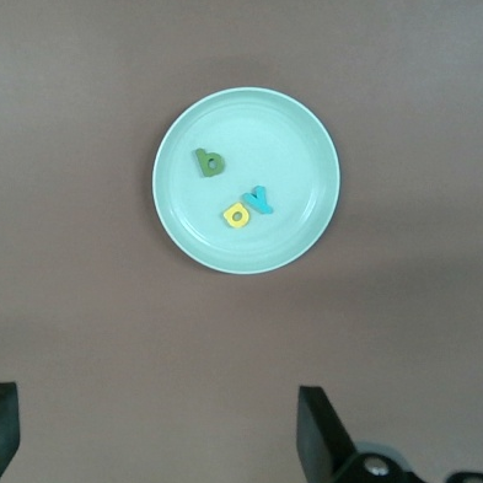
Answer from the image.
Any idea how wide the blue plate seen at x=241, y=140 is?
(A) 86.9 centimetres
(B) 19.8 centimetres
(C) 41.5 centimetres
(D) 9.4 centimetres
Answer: B
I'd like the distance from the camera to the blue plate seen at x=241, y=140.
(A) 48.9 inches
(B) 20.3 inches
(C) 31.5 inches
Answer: B
